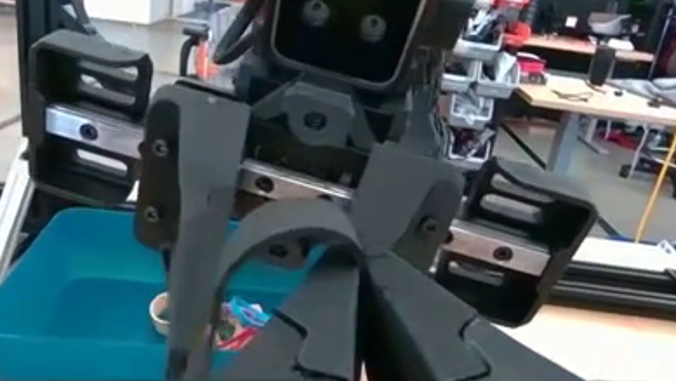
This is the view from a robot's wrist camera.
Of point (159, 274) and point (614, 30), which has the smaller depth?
The nearer one is point (159, 274).
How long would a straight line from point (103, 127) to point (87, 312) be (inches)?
It comes to 13.3 inches.
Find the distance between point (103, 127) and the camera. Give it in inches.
Its depth is about 7.0 inches.
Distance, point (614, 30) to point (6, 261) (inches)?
Around 146.9 inches.
